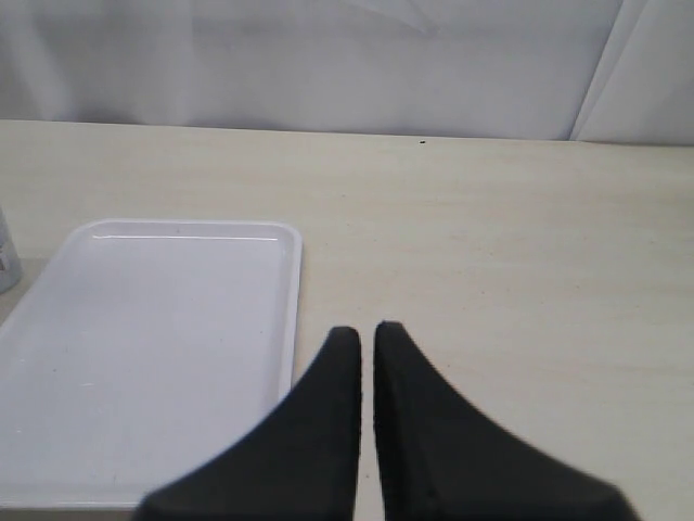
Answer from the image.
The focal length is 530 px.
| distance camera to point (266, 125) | 0.635 meters |
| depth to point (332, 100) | 0.610 meters |
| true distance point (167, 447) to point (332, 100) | 0.429 meters |
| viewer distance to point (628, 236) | 0.463 meters |
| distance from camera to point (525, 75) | 0.578 meters |
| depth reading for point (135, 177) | 0.526 meters |
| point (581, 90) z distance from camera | 0.583 meters |
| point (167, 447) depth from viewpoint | 0.287 meters |
